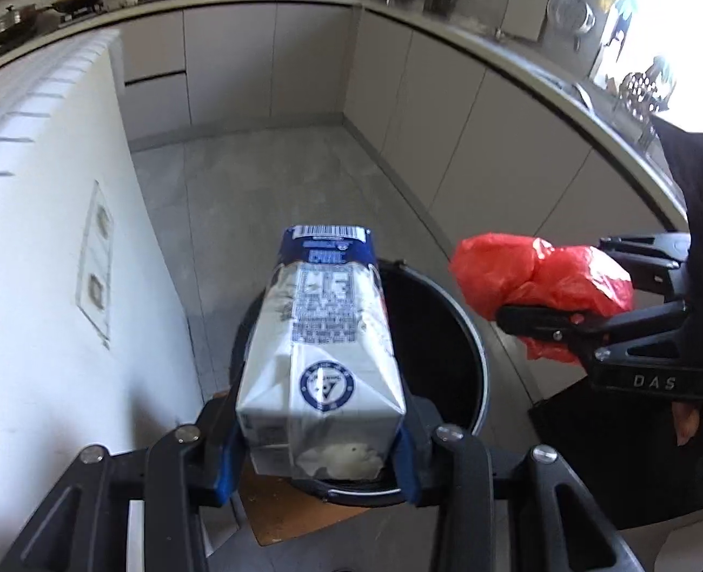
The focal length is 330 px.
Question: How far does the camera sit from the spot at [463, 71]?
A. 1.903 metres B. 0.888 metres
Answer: B.

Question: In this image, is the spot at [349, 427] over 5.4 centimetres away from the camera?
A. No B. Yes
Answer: B.

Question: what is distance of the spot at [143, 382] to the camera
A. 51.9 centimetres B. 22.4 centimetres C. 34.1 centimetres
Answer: C.

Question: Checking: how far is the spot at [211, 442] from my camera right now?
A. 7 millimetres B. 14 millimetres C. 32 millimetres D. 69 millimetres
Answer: D.

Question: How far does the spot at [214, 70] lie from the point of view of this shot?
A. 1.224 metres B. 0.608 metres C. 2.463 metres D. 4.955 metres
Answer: A.

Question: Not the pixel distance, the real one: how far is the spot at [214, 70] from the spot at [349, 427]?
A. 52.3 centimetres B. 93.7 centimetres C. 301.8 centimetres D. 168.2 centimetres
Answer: D.

